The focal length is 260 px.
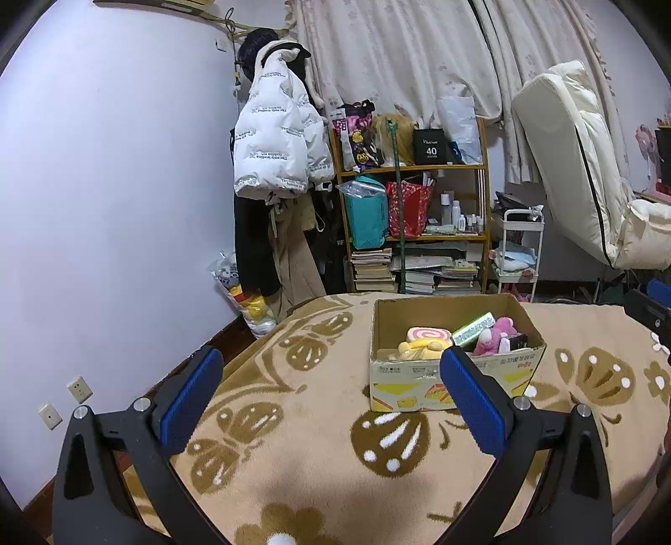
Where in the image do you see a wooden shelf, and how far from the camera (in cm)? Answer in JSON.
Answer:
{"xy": [447, 237], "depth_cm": 109.1}

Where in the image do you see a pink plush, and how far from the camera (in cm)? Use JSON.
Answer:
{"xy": [497, 333], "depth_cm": 28.9}

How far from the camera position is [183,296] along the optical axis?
106.6cm

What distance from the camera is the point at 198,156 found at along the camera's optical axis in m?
1.078

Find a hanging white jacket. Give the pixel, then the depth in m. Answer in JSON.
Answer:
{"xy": [276, 138], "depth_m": 0.831}

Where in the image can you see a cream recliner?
(587, 167)

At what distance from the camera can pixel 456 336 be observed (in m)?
0.361

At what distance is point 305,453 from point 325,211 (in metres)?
1.205

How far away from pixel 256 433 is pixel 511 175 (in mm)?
1427

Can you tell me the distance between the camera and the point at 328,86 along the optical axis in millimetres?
1126

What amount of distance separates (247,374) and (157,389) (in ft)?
2.712

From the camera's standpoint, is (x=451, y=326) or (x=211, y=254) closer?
(x=451, y=326)

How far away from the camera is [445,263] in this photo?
3.834 ft

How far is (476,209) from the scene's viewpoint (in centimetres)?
118.3

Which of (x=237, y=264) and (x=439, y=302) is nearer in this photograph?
(x=439, y=302)

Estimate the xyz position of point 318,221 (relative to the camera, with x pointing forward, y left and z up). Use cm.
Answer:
(130.3, 6.8, 26.6)

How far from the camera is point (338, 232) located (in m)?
1.324

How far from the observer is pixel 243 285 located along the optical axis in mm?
1159

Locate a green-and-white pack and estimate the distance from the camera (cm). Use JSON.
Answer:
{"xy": [474, 328], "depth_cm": 35.1}

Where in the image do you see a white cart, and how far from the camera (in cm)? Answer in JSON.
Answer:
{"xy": [520, 251], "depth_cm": 94.6}

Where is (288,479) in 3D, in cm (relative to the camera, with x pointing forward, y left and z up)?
(24.4, 5.4, -25.7)

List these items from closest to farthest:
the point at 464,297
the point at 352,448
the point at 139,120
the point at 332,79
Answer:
the point at 352,448 → the point at 464,297 → the point at 139,120 → the point at 332,79

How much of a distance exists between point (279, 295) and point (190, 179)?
0.727 metres
